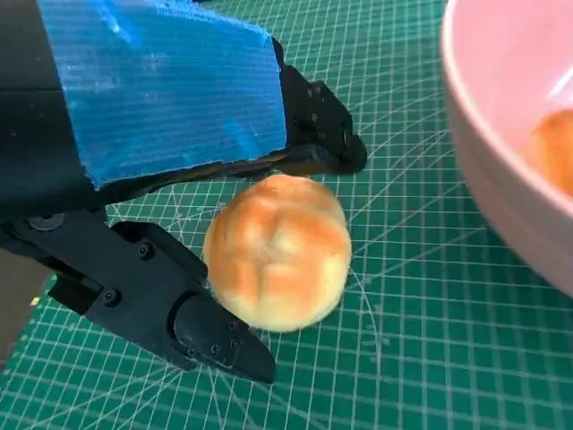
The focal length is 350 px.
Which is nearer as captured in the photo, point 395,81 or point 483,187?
point 483,187

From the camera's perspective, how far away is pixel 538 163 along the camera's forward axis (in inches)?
5.22

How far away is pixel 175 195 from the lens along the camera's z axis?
241mm

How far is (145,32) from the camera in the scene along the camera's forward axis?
0.057m

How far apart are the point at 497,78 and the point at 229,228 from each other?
0.475 feet

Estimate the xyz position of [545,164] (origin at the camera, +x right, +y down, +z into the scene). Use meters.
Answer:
(0.097, -0.020, 0.130)

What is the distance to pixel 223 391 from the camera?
0.169 meters

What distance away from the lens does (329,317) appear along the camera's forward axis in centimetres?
17.4

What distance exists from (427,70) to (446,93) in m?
0.151

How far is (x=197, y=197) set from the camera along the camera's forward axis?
0.236m

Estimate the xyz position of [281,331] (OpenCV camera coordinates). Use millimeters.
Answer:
(-2, 53, 163)

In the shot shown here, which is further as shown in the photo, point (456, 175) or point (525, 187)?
point (456, 175)

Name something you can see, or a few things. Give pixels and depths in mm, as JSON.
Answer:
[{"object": "round bun", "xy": [278, 251], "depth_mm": 150}]

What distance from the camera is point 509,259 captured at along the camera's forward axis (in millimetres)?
167

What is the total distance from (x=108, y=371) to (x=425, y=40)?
0.995 feet

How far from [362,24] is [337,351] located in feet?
0.852

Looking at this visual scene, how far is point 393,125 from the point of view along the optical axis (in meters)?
0.226
